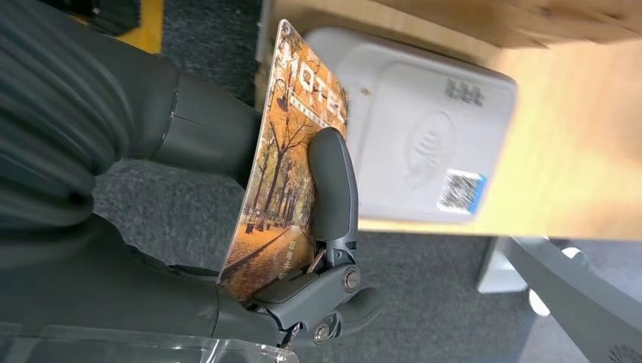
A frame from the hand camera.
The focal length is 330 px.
### How far into the scene is the card reader at (424,136), counting from the camera? Answer in a sentence.
It's roughly 16.6 cm from the lens.

### distance camera the spot at (375,187)
Tell me briefly.
Close to 16.8 cm.

### How far apart, point to point, are the spot at (560,64) and the spot at (410,206)? Tell me briefly.
Approximately 15.0 cm.

### Does the spot at (410,206) sit beyond the 7 cm mark from the camera?
yes

### Let me know whether the spot at (375,178) is farther from the camera than 26 cm.
no

### Estimate how far the spot at (375,178) lies from the spot at (375,187) in the physical scene. Tell me briefly.
~0.5 cm

